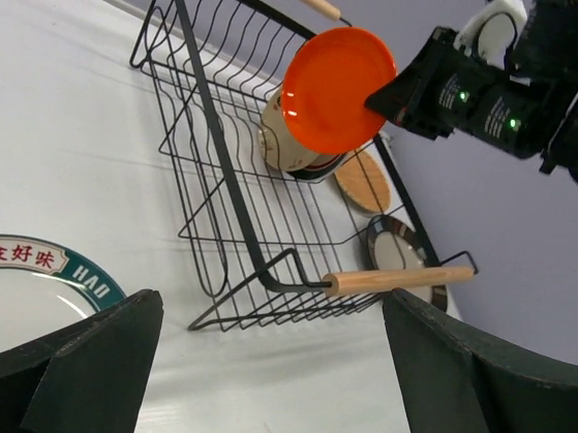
Question: how far till the fingertips are even with the orange-red plate at [336, 88]
No need to be exact. Don't use digits.
Answer: Thirty-eight centimetres.

Question: Side of the orange-red plate at [336, 88] with respect to the end effector: left or right?
Answer: Right.

